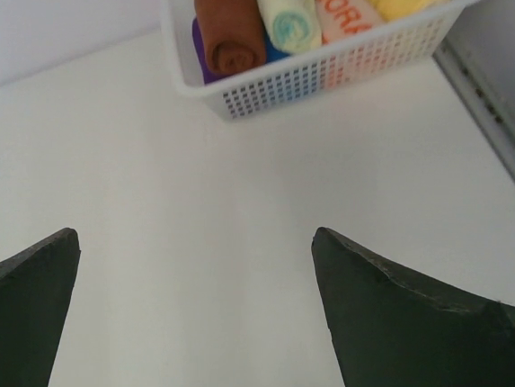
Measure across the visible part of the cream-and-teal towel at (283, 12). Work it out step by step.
True span ≈ 6.2 cm
Edge pixels: (262, 16), (315, 7)
Span in pixels = √((315 − 262)² + (16 − 7)²) = 54 px
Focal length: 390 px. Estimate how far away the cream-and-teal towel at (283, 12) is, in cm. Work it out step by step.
Depth = focal length × true span / span in pixels = 390 × 6.2 / 54 = 44.8 cm
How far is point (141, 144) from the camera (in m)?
0.553
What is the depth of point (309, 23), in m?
0.429
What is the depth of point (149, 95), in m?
0.597
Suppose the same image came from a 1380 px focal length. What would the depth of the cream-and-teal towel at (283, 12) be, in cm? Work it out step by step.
Depth = focal length × true span / span in pixels = 1380 × 6.2 / 54 = 158.4 cm
